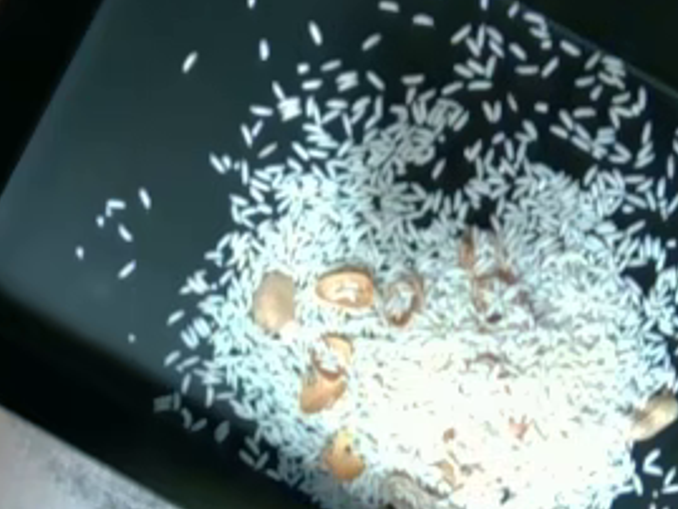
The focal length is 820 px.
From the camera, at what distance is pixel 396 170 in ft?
0.848

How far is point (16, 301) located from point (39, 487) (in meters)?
0.062

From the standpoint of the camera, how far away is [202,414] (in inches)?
10.14

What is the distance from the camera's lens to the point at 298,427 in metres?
0.257

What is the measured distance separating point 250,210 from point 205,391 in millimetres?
59

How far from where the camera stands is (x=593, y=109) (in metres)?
0.260

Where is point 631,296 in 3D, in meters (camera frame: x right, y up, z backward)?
(0.091, -0.013, -0.259)

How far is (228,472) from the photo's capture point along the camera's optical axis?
25.4 cm

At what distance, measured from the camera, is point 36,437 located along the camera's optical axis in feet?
0.853

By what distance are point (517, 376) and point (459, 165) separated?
0.068m

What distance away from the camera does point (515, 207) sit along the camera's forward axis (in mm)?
259

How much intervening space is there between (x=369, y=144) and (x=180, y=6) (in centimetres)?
7.3

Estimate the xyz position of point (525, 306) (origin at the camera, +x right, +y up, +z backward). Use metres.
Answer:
(0.057, -0.016, -0.255)

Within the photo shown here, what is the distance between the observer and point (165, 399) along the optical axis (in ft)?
0.845

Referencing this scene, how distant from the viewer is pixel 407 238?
0.258 meters

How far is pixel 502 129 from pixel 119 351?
13.9 cm

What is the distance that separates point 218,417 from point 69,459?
0.171 feet

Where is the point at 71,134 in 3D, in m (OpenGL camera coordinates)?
(-0.085, 0.038, -0.258)
